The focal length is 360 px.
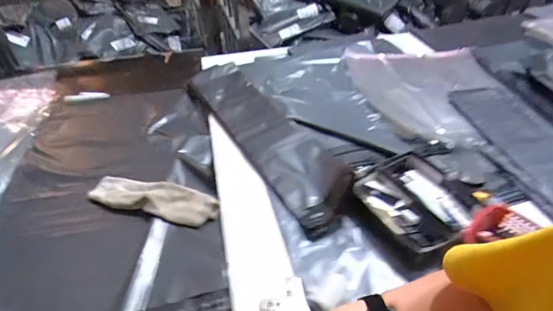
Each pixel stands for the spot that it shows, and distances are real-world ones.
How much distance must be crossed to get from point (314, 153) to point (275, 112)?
0.23m

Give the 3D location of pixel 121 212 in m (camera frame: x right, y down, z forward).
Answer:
(-0.385, 0.142, 0.897)

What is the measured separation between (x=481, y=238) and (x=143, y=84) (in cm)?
153.8

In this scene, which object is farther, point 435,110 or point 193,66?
point 193,66

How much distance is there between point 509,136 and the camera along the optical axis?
3.043 ft

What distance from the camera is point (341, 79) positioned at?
1183 mm

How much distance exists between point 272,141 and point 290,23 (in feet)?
4.65

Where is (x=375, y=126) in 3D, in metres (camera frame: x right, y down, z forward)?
(0.278, -0.082, 1.019)

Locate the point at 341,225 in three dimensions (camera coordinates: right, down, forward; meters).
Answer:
(0.140, 0.153, 0.787)

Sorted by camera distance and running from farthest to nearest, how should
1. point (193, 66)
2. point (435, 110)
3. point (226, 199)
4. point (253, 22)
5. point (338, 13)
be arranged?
point (253, 22)
point (338, 13)
point (193, 66)
point (435, 110)
point (226, 199)

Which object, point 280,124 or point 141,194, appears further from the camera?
point 280,124

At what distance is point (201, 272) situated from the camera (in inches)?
29.97

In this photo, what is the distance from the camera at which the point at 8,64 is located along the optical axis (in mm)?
1703

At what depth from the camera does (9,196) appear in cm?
97.8

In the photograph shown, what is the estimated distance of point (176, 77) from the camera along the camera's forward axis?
1.65 m

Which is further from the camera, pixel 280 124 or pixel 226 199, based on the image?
pixel 280 124

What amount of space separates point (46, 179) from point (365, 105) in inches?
37.15

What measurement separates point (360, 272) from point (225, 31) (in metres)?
2.09

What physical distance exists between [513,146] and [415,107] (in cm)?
26.5

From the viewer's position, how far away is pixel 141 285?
0.75 meters

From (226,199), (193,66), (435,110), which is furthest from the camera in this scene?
(193,66)

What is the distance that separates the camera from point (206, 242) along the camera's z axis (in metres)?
0.83

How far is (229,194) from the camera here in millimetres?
878
